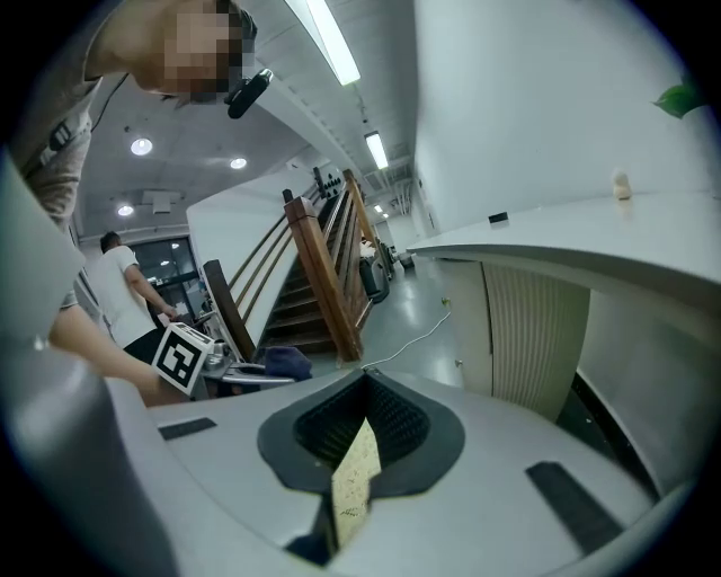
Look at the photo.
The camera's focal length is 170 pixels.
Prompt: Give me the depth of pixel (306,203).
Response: 110.9 centimetres.

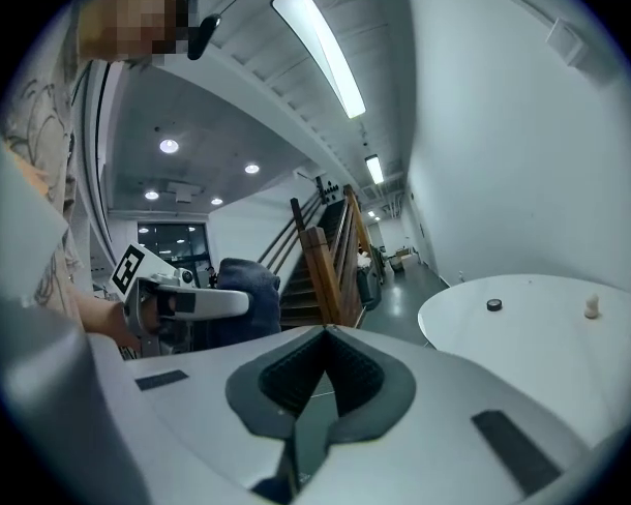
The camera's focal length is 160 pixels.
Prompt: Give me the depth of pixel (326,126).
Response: 165.8 centimetres.

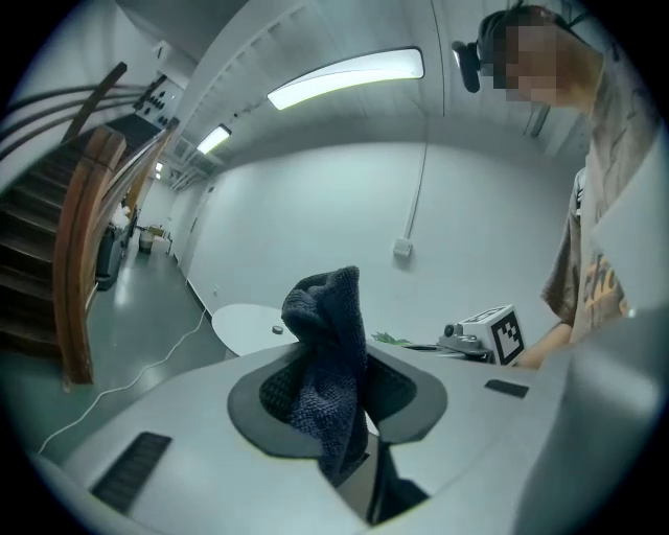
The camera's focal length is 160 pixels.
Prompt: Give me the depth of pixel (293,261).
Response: 115.9 centimetres.

